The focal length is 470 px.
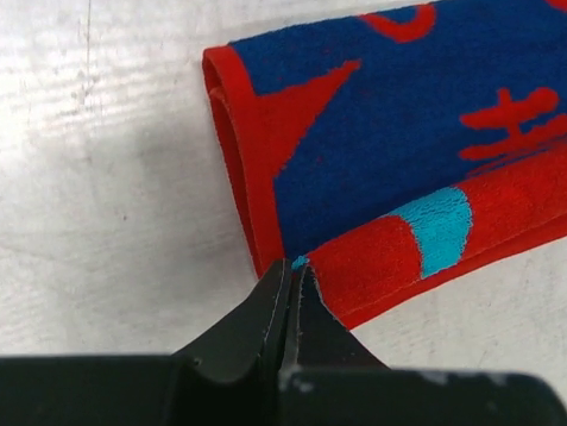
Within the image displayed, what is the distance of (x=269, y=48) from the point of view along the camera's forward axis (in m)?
0.181

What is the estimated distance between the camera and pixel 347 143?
19.2 cm

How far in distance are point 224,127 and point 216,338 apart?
0.118 meters

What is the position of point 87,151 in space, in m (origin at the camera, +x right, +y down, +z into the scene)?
(-0.075, -0.023, 0.182)

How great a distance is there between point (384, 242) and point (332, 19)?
98mm

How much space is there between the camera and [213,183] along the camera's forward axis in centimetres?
19.8

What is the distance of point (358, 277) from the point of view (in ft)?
0.502

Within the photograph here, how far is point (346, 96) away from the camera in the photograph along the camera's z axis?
0.192m

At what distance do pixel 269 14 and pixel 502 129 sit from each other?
11.7 centimetres

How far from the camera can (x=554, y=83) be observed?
21.9cm

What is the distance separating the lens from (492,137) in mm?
211

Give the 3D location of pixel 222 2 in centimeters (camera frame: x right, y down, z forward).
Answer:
(-2.4, -8.3, 18.8)

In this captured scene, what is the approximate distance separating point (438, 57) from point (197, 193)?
0.394 feet

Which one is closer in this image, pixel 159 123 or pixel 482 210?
pixel 482 210

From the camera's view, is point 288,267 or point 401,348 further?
point 401,348

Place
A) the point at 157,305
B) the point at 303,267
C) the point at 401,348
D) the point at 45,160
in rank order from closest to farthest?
the point at 303,267
the point at 45,160
the point at 157,305
the point at 401,348

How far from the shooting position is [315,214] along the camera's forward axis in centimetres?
19.0

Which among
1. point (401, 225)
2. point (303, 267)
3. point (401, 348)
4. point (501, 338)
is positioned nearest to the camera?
point (303, 267)

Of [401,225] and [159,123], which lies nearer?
[401,225]

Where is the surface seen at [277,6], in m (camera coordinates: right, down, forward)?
(-0.002, -0.085, 0.195)

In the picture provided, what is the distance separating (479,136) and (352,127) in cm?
6.3

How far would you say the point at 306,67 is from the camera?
185 millimetres

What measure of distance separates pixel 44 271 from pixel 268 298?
116 millimetres
